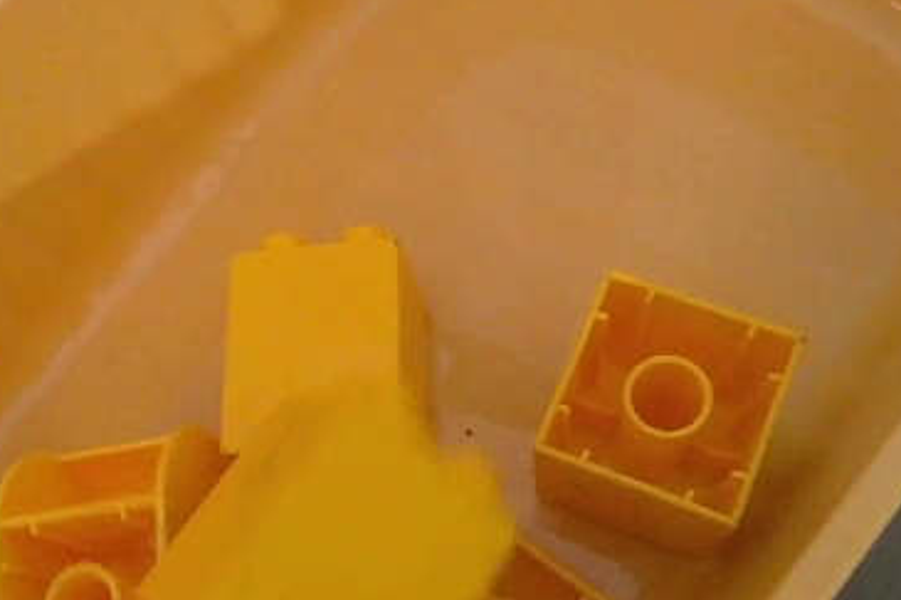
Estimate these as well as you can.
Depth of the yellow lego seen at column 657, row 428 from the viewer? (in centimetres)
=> 15.6 cm
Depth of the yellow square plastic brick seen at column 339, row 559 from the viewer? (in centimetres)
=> 13.5 cm
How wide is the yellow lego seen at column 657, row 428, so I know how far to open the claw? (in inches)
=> 1.2 in
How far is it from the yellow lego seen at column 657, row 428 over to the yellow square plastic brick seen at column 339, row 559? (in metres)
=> 0.057 m
